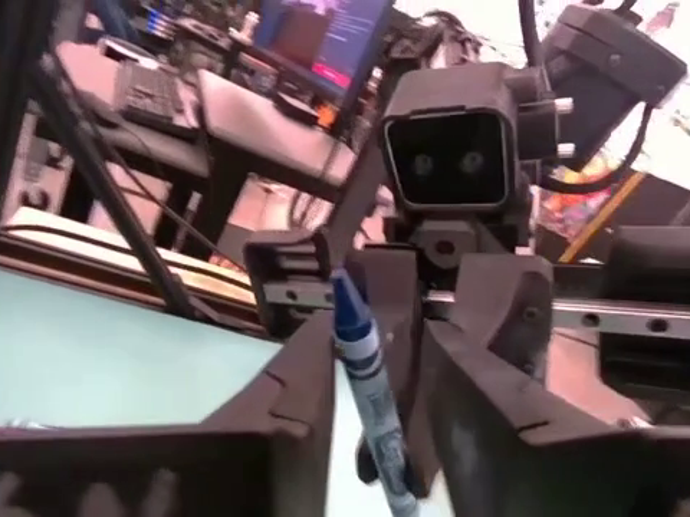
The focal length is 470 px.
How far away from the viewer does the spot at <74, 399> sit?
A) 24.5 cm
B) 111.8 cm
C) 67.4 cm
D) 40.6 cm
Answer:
D
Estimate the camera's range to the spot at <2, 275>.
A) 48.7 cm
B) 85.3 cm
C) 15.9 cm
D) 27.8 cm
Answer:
A
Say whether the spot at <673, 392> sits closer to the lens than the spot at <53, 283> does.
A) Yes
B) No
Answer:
A
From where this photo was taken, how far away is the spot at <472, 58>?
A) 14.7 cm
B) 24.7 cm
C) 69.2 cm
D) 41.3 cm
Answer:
D
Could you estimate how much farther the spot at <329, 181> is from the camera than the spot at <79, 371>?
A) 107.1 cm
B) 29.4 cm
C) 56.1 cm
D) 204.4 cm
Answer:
C
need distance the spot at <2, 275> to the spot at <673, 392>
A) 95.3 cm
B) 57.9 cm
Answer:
B
